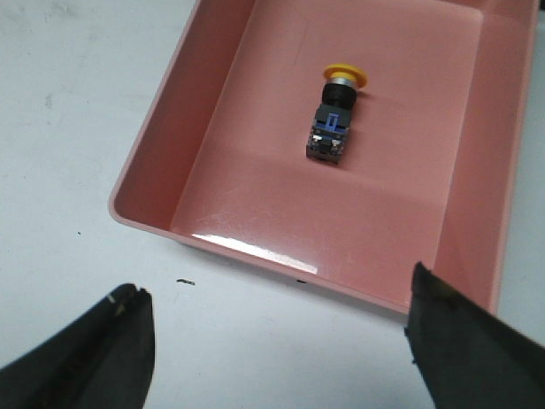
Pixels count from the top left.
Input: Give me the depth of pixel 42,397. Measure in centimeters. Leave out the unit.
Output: 6.7
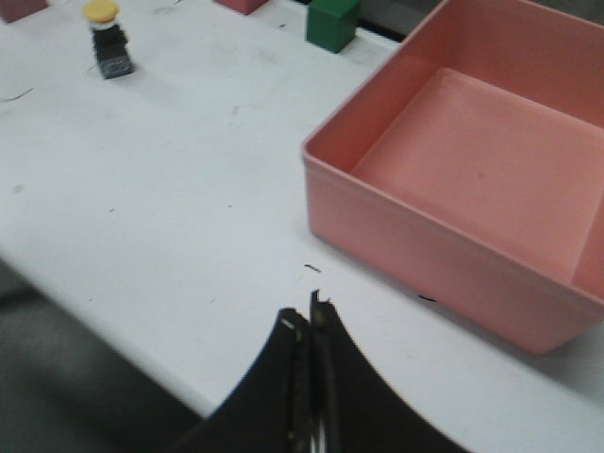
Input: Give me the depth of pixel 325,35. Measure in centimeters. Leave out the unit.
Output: 58.0
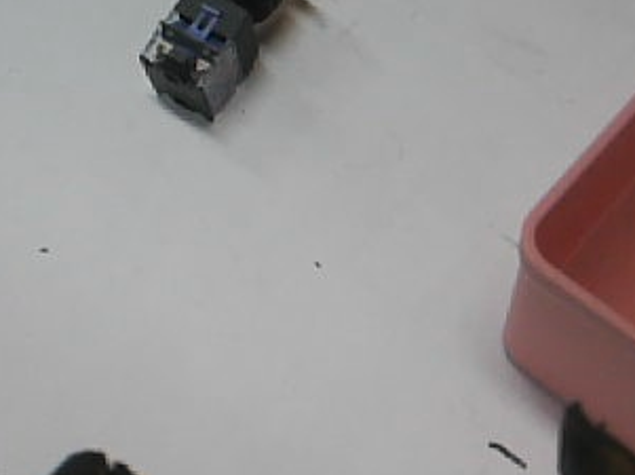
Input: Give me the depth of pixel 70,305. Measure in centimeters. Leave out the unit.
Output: 39.7
